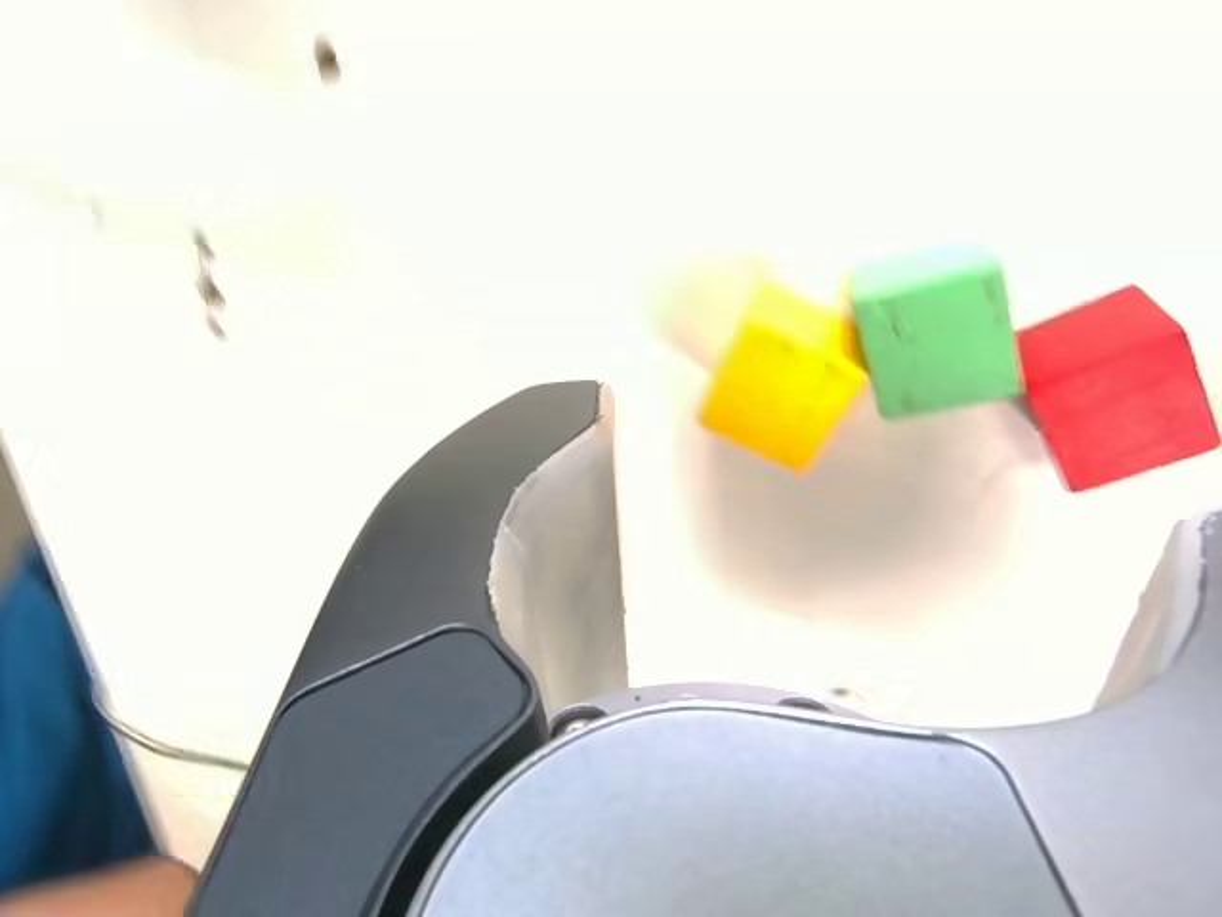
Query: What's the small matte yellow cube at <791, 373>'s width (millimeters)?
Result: It's about 41 millimeters across.
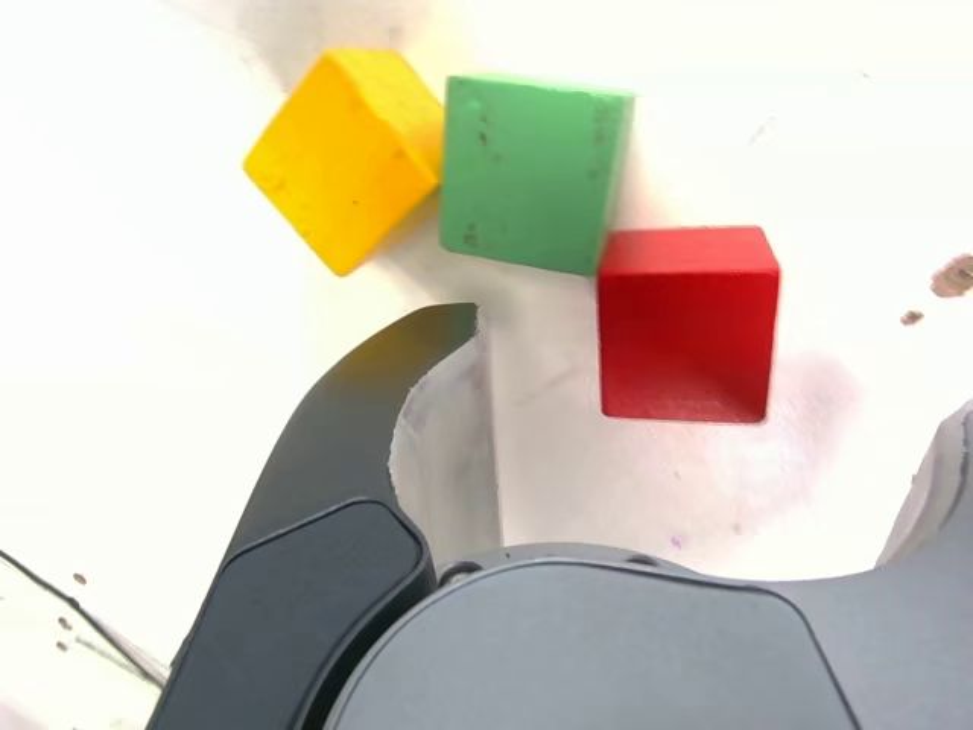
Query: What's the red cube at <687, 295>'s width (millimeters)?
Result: It's about 39 millimeters across.
